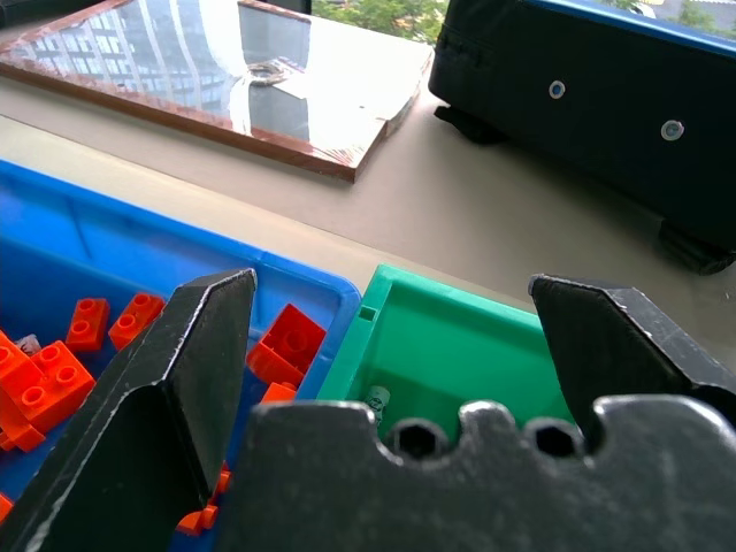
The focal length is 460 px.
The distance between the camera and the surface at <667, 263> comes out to 36.7 cm.
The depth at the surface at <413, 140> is 45.2 cm.
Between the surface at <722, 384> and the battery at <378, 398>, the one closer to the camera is the surface at <722, 384>.
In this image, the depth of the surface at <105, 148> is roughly 38.3 cm.
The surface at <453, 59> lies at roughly 43.1 cm from the camera.
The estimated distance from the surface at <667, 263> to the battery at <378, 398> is 28.8 cm.
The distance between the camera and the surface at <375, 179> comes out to 39.9 cm.
